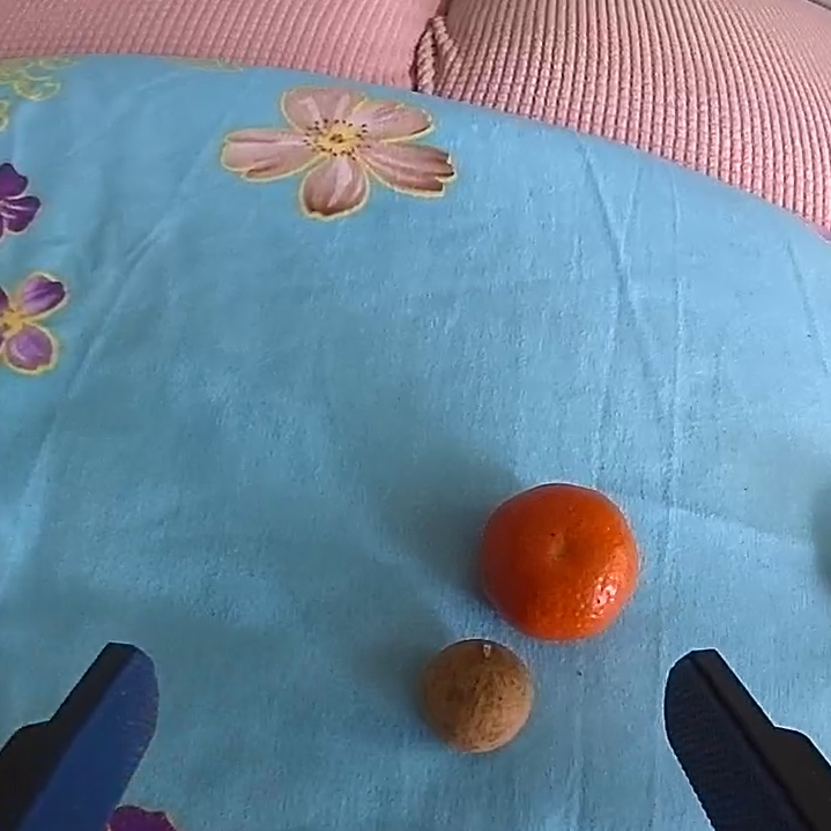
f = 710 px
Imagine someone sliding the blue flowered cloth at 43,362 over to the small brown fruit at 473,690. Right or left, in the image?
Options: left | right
right
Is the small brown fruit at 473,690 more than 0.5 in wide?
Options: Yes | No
Yes
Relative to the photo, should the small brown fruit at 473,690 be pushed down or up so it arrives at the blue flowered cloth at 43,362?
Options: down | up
up
